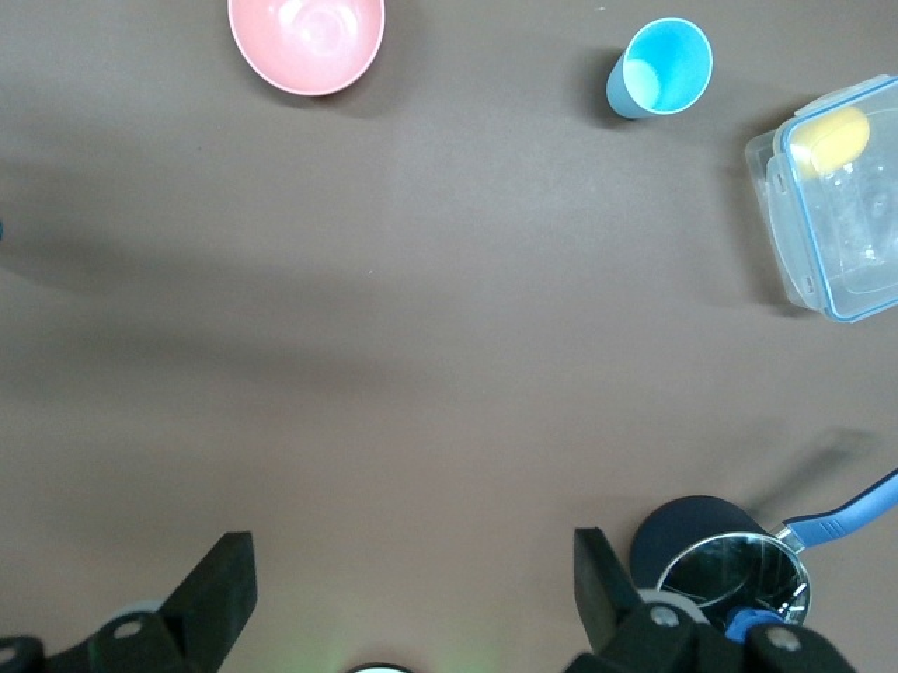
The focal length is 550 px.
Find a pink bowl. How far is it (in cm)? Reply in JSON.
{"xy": [310, 48], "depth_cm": 51.3}
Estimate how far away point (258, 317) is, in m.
0.58
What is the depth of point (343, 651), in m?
0.67
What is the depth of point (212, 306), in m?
0.57
